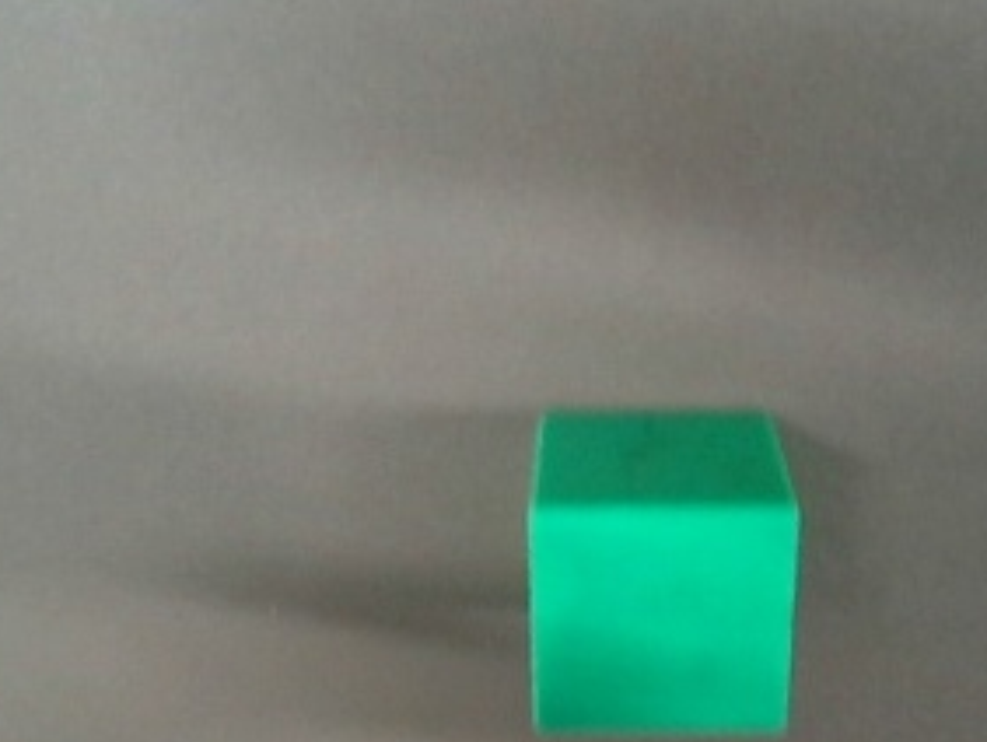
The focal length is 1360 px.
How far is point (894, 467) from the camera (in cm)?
20.9
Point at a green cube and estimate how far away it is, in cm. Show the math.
Location: (663, 523)
Opposite edges: (530, 572), (796, 572)
Span in pixels = 796 - 530 = 266 px
Actual span ≈ 3.3 cm
Depth = focal length * actual span / span in pixels = 1360 * 3.3 / 266 = 16.9 cm
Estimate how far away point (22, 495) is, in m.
0.212
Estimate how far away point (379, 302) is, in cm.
19.9
